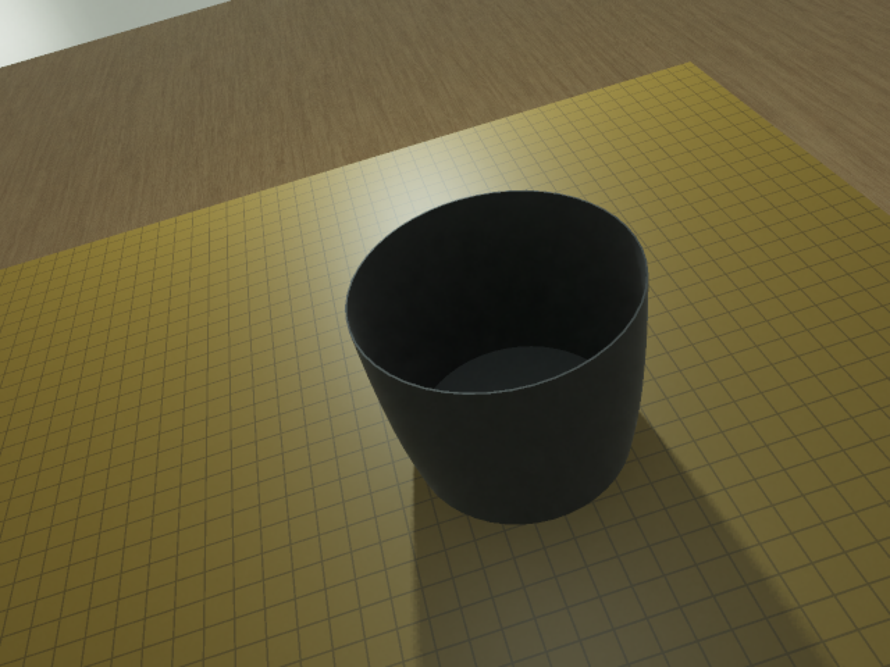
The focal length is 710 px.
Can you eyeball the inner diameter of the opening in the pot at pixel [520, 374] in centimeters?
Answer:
18.0 centimetres.
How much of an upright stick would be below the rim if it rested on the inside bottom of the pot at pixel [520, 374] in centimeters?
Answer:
14.6 centimetres.
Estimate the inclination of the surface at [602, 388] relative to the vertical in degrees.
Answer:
1°.
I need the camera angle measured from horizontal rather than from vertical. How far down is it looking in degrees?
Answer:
44°.
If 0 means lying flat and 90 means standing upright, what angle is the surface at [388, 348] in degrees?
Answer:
87°.
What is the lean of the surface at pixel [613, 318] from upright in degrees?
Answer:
4°.
